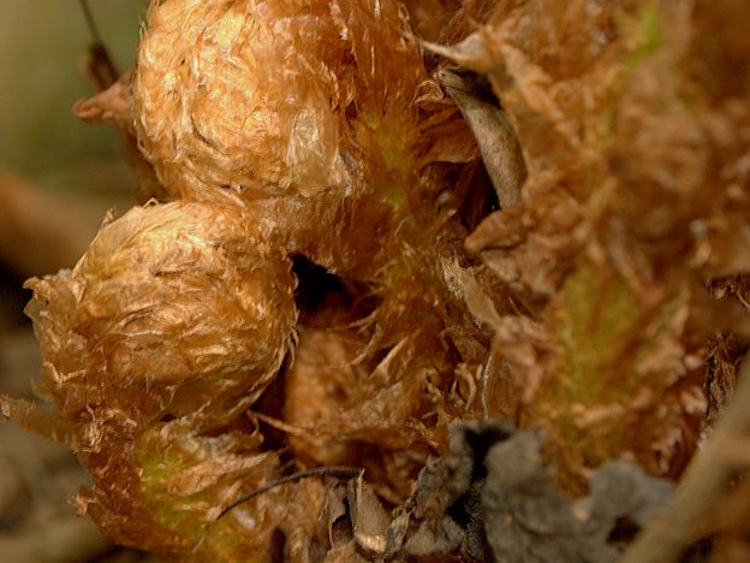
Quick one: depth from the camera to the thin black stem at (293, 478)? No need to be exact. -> Estimated at 0.11 metres.
